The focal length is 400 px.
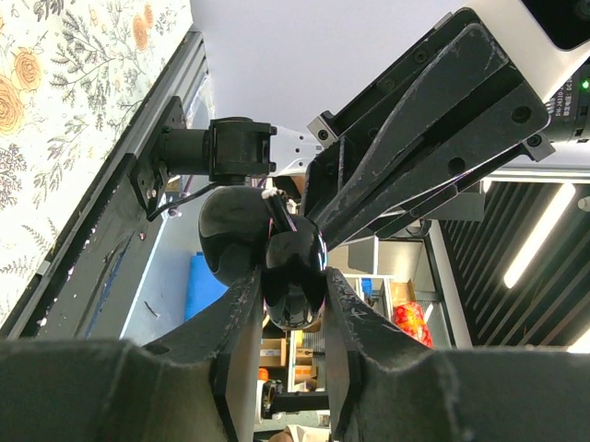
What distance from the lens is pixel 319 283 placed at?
0.130 m

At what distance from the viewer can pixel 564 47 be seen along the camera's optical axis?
16.7cm

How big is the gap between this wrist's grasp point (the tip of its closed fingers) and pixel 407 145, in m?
0.074

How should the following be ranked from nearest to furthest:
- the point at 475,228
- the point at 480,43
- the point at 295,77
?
the point at 480,43, the point at 295,77, the point at 475,228

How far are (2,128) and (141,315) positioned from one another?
28.8 cm

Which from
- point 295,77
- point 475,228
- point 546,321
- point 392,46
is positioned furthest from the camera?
point 475,228

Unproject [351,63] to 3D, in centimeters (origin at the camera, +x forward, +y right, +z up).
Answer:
(76.7, 11.0, 30.4)

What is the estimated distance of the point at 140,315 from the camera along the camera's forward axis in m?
0.487

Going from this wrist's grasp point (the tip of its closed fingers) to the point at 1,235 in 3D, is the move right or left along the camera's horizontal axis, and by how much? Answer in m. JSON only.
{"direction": "left", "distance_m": 0.199}

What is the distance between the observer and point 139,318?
48.3 cm

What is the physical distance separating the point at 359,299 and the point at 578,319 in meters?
3.479

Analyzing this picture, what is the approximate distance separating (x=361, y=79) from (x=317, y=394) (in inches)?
36.47

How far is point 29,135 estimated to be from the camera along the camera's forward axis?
0.966 feet

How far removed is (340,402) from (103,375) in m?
0.060

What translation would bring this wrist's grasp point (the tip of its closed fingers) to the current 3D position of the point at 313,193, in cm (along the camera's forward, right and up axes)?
(4.9, 1.1, 3.4)

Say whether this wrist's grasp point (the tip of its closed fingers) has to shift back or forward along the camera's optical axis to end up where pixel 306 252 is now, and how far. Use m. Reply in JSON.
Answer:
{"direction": "back", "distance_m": 0.022}

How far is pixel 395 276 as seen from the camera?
16.599 ft

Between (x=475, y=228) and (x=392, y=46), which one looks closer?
(x=392, y=46)

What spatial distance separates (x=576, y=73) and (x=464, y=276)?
4.953 m

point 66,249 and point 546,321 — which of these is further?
point 546,321

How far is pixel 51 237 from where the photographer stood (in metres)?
0.321

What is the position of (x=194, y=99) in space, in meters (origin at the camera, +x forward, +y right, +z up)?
(0.696, -0.175, 0.212)

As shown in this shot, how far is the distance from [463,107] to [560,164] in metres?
0.930

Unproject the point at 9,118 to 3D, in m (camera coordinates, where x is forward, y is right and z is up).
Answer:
(0.275, -0.199, 0.072)

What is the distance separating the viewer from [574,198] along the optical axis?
2908 mm

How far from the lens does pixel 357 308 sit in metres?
0.100

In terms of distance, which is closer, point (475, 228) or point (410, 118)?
point (410, 118)
